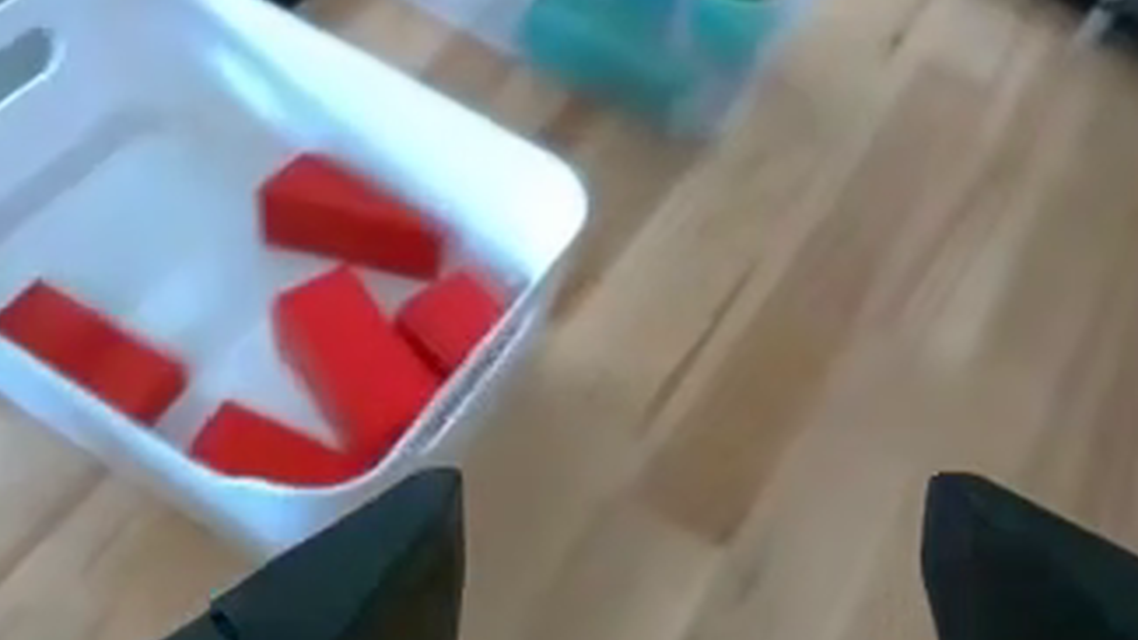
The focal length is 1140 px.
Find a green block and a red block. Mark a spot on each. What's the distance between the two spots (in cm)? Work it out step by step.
Green block: at (730, 19), depth ≈ 43.1 cm
Red block: at (334, 218), depth ≈ 39.8 cm
Offset in the image plane ≈ 16.3 cm
Depth offset = 43.1 - 39.8 = 3.3 cm
Distance = √(offset in the image plane² + depth offset²) = √(16.3² + 3.3²) = 16.6 cm
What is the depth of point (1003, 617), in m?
0.090
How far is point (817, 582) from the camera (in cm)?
37.6
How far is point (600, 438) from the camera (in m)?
0.396
